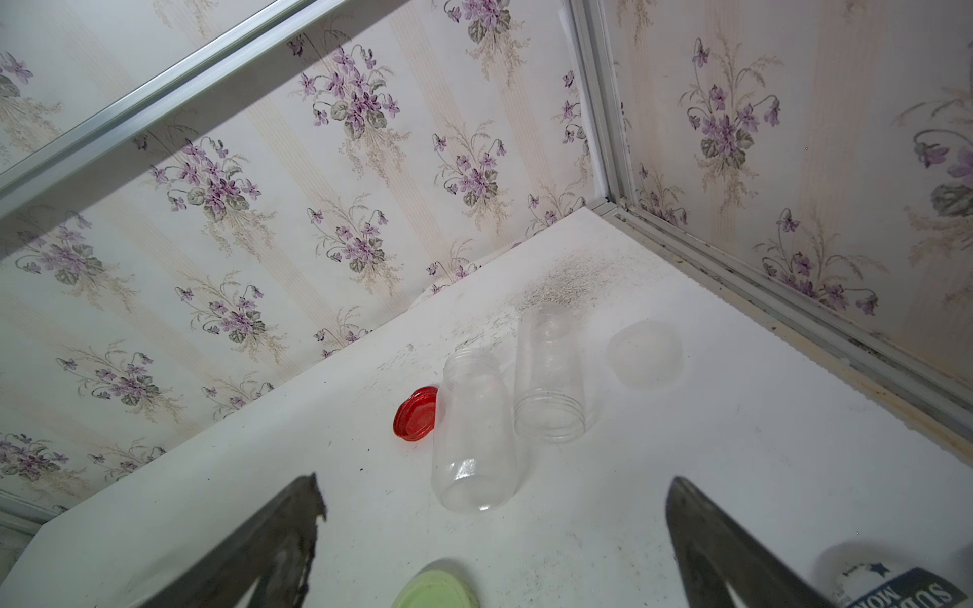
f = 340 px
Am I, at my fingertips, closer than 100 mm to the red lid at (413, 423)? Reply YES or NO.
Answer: NO.
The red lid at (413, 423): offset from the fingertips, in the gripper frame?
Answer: Left 93 mm, then down 211 mm, then forward 237 mm.
